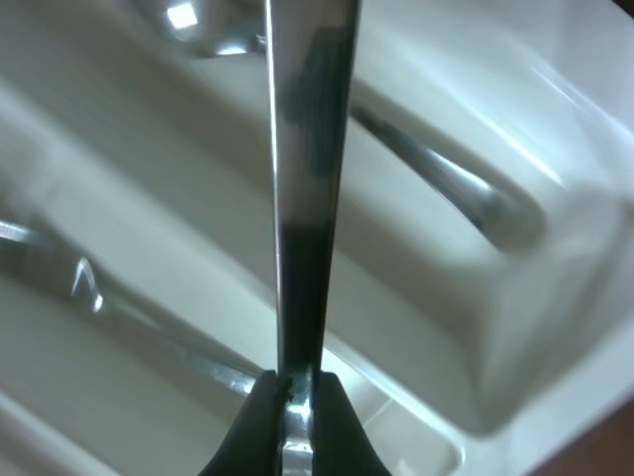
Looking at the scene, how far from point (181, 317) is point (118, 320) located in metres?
0.032

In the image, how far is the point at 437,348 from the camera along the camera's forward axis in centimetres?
17.3

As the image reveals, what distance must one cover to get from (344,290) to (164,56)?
4.58 inches

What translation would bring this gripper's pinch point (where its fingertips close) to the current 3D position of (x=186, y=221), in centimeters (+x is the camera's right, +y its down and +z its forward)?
(-3.9, -4.0, 4.8)

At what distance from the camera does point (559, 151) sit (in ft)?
0.513

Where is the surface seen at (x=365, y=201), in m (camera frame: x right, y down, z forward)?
(0.019, -0.015, 0.174)

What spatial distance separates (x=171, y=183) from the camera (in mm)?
151

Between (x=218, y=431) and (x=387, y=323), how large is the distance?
10.3cm

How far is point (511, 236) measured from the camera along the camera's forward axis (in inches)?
6.77

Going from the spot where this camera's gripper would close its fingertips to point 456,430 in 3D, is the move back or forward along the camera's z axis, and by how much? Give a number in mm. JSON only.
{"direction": "forward", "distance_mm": 52}

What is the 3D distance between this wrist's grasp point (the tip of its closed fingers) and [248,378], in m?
0.113

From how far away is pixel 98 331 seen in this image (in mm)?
199

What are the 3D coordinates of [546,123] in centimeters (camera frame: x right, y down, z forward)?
(7.8, -3.9, 15.0)

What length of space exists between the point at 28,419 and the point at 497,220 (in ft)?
0.659

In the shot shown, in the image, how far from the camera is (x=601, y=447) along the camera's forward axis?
194mm

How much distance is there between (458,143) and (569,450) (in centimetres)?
14.7

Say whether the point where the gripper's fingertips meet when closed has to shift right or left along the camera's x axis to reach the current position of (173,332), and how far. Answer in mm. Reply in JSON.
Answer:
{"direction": "left", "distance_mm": 62}

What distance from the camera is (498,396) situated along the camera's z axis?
0.504 feet

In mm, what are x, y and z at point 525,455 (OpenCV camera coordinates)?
(68, 72, 144)

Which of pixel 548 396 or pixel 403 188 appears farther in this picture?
pixel 403 188

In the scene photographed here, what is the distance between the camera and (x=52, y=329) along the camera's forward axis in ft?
0.617

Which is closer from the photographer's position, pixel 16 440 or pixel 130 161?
pixel 130 161

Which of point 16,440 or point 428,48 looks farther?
point 16,440

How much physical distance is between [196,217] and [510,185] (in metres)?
0.118

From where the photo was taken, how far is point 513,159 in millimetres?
164

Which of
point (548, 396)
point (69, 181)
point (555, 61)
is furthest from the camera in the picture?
point (69, 181)

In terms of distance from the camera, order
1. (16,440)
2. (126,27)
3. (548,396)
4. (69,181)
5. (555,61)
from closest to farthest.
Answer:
(555,61) < (548,396) < (126,27) < (69,181) < (16,440)
